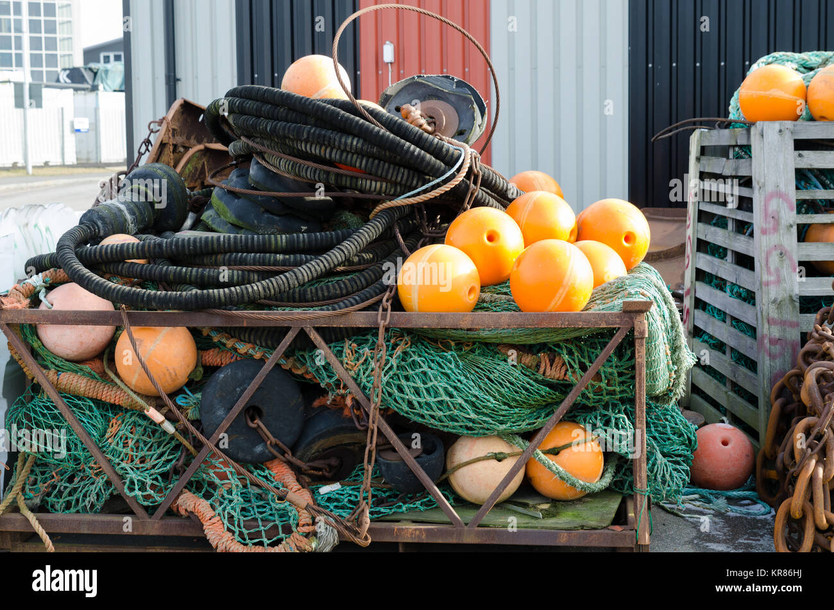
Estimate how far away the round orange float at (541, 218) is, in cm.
377.1
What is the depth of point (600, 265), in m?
3.592
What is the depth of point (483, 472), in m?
3.266
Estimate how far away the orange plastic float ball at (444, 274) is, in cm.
321.3
